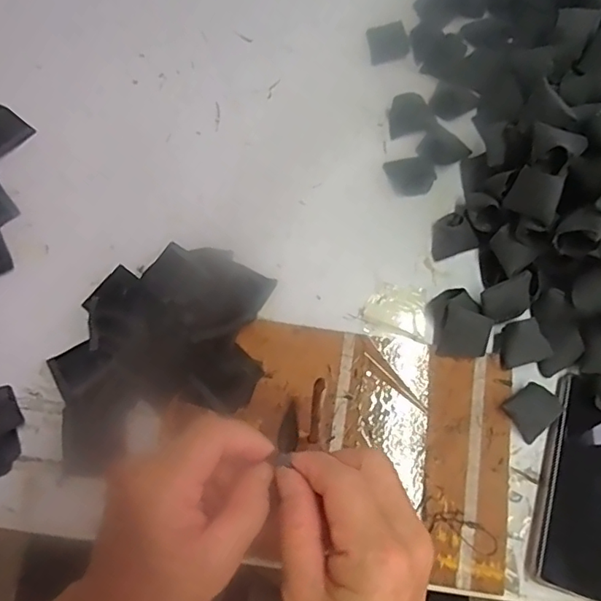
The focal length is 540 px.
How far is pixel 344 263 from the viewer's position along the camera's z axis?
0.47 metres

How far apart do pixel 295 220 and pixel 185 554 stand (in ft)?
1.04

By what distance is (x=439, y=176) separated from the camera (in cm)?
49.5

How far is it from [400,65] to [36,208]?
379 millimetres

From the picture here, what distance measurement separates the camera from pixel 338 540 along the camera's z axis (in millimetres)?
224

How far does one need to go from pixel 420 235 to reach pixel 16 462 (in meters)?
0.39

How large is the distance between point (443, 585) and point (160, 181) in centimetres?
41.2

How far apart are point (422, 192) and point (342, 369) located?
184mm

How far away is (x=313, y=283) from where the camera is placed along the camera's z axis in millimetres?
469

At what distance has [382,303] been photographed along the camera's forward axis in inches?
18.25

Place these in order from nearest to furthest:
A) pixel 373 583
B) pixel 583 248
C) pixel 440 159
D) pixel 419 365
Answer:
pixel 373 583 → pixel 583 248 → pixel 419 365 → pixel 440 159

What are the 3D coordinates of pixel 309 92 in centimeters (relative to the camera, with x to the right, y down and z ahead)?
(0.9, -20.7, 53.1)

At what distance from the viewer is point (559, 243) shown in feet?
1.32

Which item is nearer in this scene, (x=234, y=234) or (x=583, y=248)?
(x=583, y=248)

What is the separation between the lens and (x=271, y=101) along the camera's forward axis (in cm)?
52.7

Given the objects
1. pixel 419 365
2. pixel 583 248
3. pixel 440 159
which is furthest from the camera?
pixel 440 159

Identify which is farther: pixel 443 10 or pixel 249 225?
pixel 443 10

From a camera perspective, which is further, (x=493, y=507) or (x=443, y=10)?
(x=443, y=10)

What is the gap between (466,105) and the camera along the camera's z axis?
1.714 feet

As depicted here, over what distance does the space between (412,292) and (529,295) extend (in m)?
0.10

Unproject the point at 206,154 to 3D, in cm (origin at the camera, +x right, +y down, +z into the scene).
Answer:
(-9.0, -13.9, 51.0)

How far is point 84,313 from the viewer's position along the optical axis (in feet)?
1.50

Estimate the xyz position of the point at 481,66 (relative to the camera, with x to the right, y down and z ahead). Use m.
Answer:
(0.177, -0.229, 0.524)
